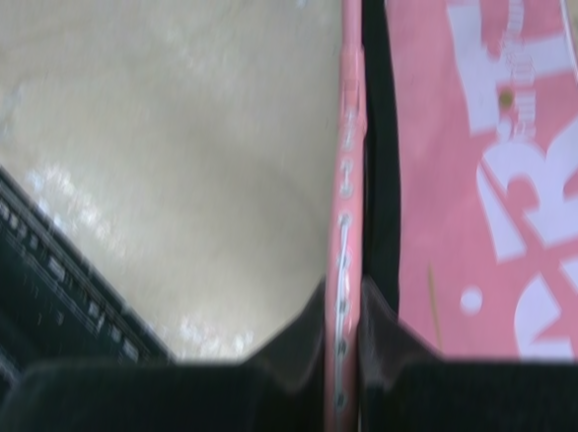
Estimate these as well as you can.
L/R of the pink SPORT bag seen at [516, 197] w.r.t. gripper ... Right
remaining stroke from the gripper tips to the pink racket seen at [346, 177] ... 8 mm
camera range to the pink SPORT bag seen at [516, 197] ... 295 mm
